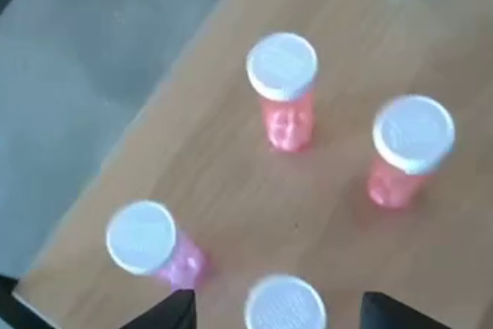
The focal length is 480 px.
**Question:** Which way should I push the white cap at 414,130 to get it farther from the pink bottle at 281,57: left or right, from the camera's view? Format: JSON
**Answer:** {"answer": "right"}

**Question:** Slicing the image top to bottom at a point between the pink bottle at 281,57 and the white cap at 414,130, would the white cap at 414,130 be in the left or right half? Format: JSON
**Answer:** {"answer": "right"}

